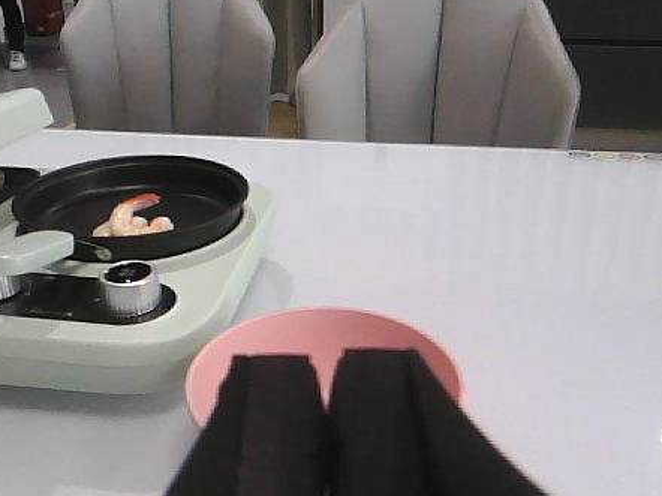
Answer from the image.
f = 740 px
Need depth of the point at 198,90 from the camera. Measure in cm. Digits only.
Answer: 177.8
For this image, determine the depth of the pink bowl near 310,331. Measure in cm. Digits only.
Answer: 42.9
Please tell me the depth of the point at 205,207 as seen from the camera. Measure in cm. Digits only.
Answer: 55.7
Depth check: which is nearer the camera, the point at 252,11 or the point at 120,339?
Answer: point at 120,339
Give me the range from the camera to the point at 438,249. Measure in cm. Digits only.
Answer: 63.2
